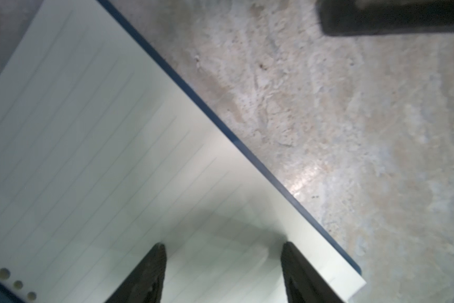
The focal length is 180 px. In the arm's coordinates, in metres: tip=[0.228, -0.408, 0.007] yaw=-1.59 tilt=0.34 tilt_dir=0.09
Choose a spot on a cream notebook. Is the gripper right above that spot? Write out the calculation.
Cream notebook: at (112, 168)
Where the gripper would land: (224, 246)
Error right in the picture ≈ -0.058 m
Error up in the picture ≈ 0.041 m
Picture right, in the arm's axes = (cos(yaw), sin(yaw)) = (cos(-1.59), sin(-1.59)) = (-0.019, -1.000)
Picture up, in the arm's axes = (-sin(yaw), cos(yaw)) = (1.000, -0.019)
Move = error right × picture right + error up × picture up = -0.058 × (-0.019, -1.000) + 0.041 × (1.000, -0.019) = (0.042, 0.057) m
Target = tip + move = (0.228, -0.408) + (0.042, 0.057) = (0.270, -0.351) m
Length of the move = √(0.042² + 0.057²) = 0.071 m
Lined up (within 0.02 m)? 0.071 ≥ 0.02, so no
